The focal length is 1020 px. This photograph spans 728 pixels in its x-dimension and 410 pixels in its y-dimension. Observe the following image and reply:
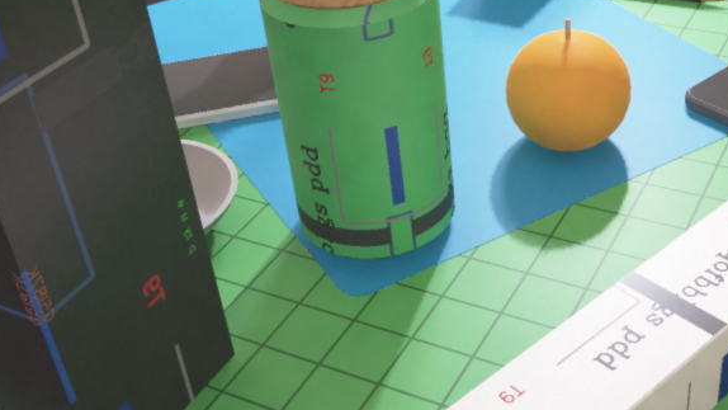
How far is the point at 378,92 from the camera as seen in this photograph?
391 mm

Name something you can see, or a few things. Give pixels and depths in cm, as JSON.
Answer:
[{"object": "jar", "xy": [360, 80], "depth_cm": 38.7}]

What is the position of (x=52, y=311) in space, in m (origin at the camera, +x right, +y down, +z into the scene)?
(-0.094, 0.032, 0.318)

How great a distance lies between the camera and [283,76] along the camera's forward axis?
1.321ft

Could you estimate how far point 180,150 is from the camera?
1.152 ft

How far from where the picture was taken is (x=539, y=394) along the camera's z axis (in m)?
0.324

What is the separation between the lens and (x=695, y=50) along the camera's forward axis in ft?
1.849

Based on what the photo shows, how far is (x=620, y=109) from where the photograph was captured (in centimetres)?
47.1

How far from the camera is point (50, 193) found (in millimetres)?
305

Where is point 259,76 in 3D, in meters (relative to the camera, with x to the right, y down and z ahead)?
(-0.058, -0.072, 0.575)

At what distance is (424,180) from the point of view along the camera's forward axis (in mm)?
424

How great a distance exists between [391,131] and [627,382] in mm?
138
